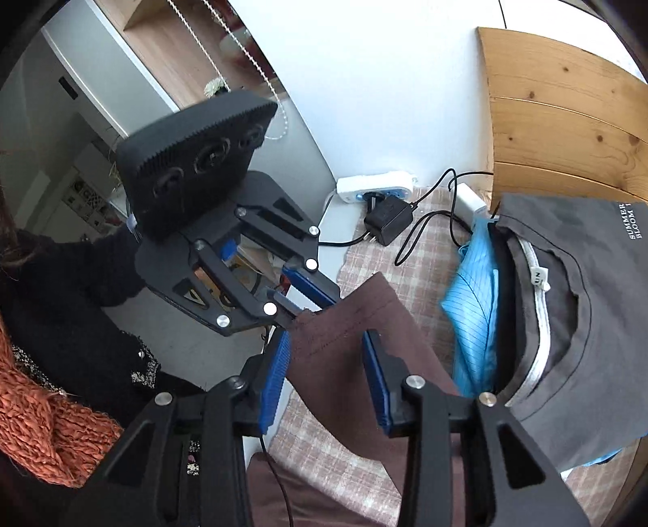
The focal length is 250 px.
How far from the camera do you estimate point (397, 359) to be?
0.093m

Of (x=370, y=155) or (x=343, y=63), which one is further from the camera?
(x=370, y=155)

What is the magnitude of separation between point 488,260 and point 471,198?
0.442ft

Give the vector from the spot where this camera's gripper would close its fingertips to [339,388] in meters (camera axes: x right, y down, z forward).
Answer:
(0.008, 0.029, -0.001)

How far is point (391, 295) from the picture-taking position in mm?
130

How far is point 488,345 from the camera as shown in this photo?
0.187m

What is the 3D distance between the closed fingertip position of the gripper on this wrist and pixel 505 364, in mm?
169

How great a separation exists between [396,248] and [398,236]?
0.071 feet

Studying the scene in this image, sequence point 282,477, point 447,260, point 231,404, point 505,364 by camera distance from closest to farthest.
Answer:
point 231,404 → point 505,364 → point 282,477 → point 447,260

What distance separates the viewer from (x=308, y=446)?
0.247m

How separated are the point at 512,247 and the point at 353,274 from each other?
0.718 feet

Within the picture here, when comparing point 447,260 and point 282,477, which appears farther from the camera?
point 447,260

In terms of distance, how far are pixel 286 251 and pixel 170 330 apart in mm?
1898

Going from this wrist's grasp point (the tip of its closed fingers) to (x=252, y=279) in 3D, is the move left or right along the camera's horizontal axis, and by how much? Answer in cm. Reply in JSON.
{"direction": "left", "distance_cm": 40.6}

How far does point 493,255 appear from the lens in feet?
0.719

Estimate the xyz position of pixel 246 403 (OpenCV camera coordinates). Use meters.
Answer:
(-0.026, 0.044, 0.072)

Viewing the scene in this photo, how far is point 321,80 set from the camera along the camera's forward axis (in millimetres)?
289

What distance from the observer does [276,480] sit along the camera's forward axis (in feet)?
0.729

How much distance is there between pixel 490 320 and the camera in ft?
0.630

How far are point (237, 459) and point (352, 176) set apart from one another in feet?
1.488

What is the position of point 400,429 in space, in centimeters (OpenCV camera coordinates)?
(2.4, 5.0, 6.5)

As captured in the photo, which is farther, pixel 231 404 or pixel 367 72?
pixel 367 72

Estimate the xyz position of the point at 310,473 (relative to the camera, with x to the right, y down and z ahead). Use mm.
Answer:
(-16, 244, 227)

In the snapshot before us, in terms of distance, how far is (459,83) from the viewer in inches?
8.78

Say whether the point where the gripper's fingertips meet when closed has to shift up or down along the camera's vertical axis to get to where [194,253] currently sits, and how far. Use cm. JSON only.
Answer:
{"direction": "up", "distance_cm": 4.6}

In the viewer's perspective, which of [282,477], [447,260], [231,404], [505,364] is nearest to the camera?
[231,404]

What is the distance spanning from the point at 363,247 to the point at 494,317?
223 mm
